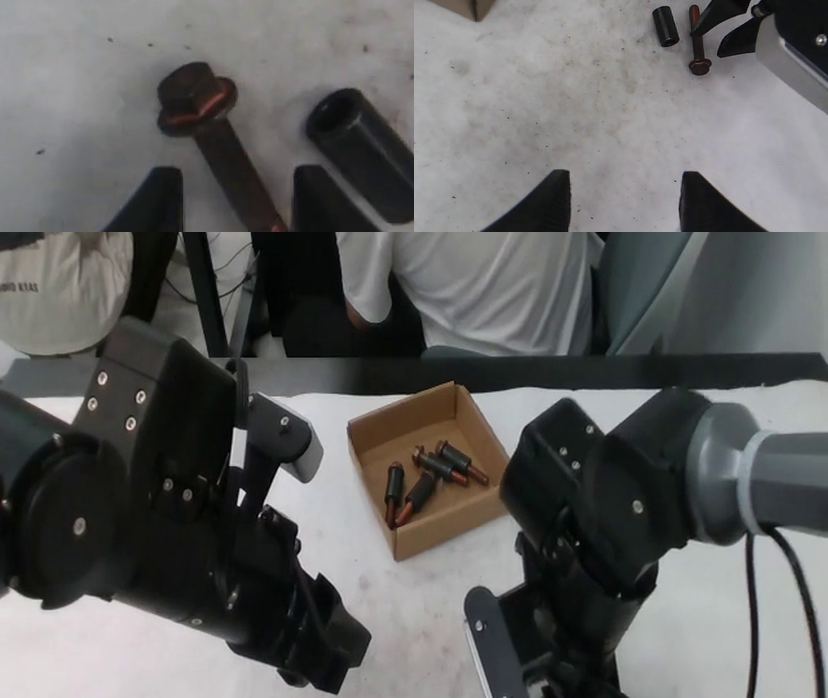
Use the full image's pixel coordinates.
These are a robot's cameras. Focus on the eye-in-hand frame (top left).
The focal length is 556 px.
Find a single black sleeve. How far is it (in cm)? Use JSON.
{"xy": [370, 158], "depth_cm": 13.5}
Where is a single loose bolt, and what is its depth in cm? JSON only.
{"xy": [217, 134], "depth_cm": 13.0}
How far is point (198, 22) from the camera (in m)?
0.133
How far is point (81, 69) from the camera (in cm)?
13.2
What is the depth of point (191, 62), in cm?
13.4
